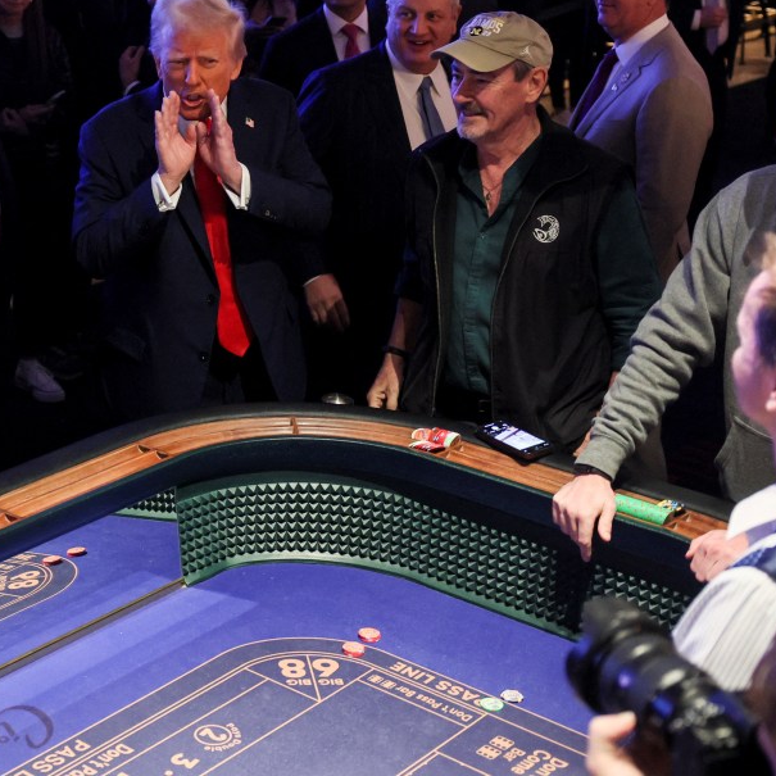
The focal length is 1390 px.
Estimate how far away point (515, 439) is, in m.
2.55
